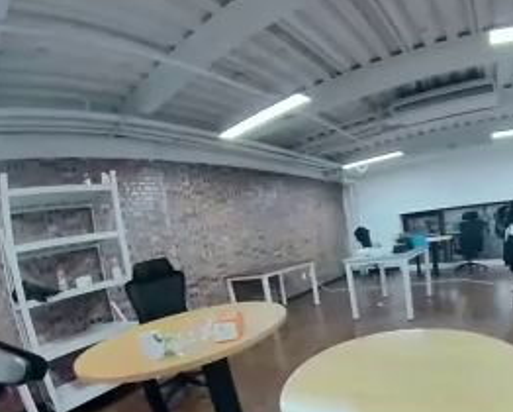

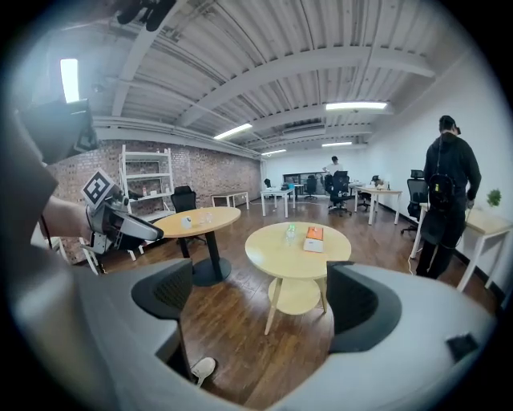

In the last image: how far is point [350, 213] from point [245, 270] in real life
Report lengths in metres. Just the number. 3.2
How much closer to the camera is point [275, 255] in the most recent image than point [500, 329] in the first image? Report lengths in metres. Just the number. 1.3
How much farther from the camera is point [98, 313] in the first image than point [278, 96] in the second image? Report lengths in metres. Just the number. 0.8
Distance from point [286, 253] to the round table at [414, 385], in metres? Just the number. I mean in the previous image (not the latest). 5.0
